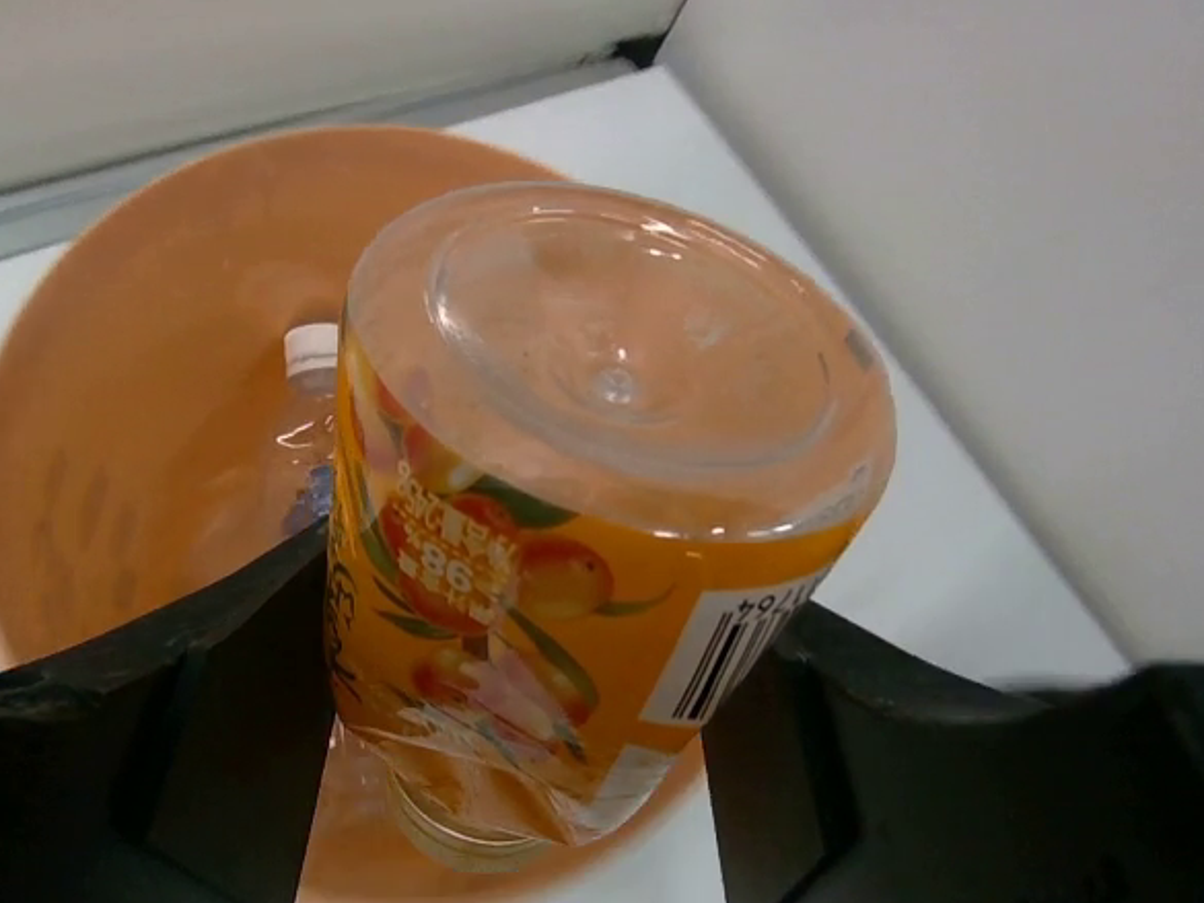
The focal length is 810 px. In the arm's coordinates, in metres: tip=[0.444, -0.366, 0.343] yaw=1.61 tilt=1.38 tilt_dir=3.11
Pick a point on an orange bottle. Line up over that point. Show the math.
Orange bottle: at (573, 527)
Going straight down, the gripper lands at: (518, 542)
Error right in the image ≈ -0.016 m, after correcting for the viewing angle (in raw pixels, the point is right of the landing spot)
Error up in the image ≈ -0.027 m
Image right, in the arm's axes = (cos(yaw), sin(yaw)) = (cos(1.61), sin(1.61)) = (-0.039, 0.999)
Image up, in the arm's axes = (-sin(yaw), cos(yaw)) = (-0.999, -0.039)
Move = error right * image right + error up * image up = -0.016 * (-0.039, 0.999) + (-0.027) * (-0.999, -0.039) = (0.028, -0.015) m
New position = tip + move = (0.444, -0.366) + (0.028, -0.015) = (0.472, -0.381) m
Length of the move = sqrt(0.028^2 + (-0.015)^2) = 0.032 m
Lined up to begin with (within 0.02 m)? 0.032 >= 0.02, so no
